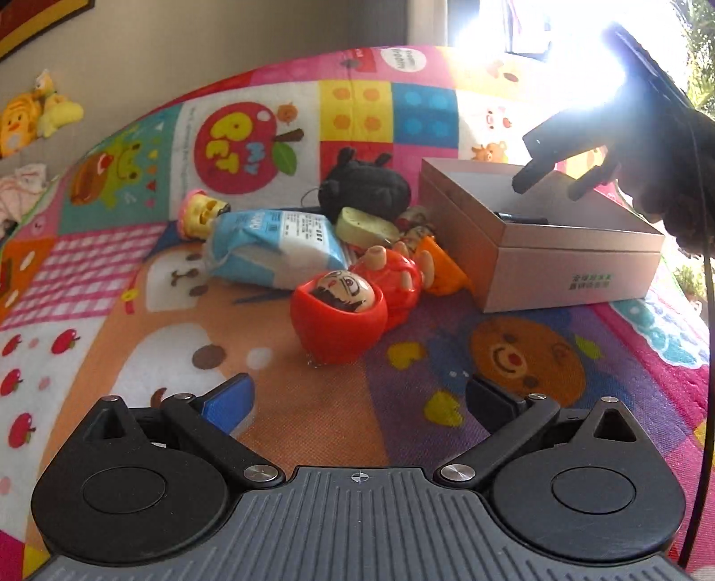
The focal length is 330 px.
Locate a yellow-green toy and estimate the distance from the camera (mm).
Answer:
[367,226], 273 mm

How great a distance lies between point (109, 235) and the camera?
347 millimetres

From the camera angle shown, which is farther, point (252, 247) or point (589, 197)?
point (589, 197)

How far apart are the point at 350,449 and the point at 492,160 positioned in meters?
0.46

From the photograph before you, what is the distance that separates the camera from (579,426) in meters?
0.08

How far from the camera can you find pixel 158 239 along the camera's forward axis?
0.33 metres

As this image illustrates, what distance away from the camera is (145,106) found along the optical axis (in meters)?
0.90

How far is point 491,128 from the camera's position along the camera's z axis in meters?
0.43

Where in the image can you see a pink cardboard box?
(577,268)

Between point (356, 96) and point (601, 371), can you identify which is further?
point (356, 96)

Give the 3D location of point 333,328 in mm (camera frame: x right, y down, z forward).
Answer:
(-12, 16, 162)

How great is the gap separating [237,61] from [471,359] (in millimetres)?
1258

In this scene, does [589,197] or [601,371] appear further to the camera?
[589,197]

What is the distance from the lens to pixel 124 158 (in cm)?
35.4

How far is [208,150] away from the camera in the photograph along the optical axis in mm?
374

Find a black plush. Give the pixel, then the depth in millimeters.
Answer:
(364,188), 294 millimeters

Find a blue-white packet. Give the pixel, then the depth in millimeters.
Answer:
(277, 246), 225 millimeters

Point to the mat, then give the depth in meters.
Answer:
(514, 380), 0.176 meters

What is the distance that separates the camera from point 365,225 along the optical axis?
0.27 meters

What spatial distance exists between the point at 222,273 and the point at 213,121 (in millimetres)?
271

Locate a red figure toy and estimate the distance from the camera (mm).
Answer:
[353,304], 167 mm

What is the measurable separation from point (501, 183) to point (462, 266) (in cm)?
18.8

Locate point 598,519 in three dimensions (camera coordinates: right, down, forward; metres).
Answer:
(0.043, 0.040, 0.038)
